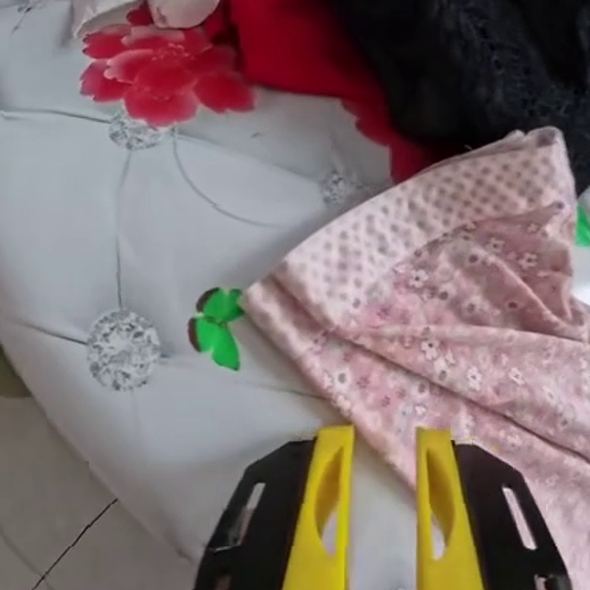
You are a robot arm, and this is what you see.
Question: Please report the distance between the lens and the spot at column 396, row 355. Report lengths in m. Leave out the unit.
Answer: 0.181

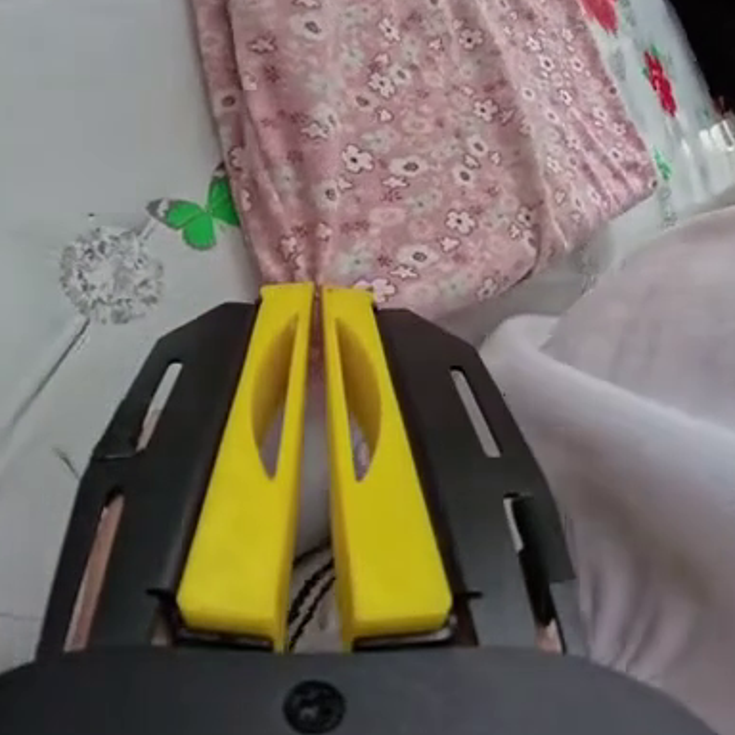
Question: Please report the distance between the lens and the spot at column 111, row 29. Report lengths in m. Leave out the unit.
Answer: 0.179

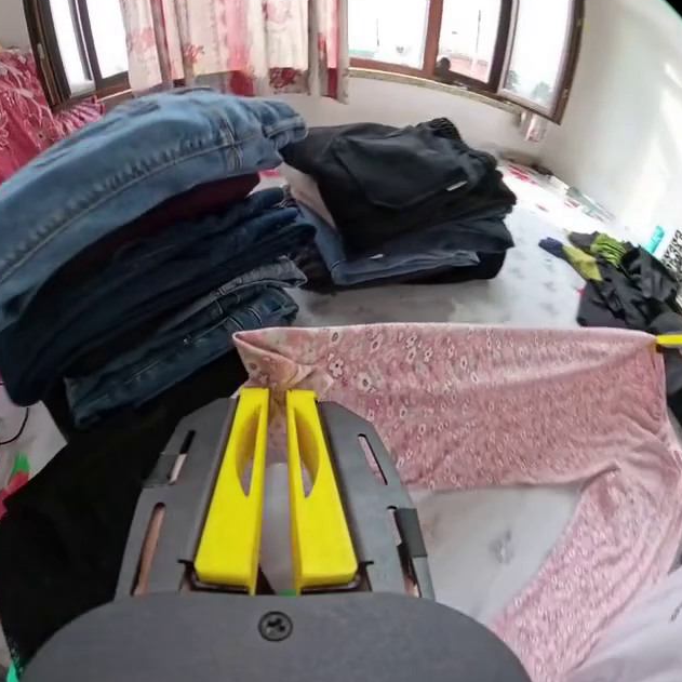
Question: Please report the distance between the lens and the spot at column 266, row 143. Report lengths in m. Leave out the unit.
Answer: 0.244

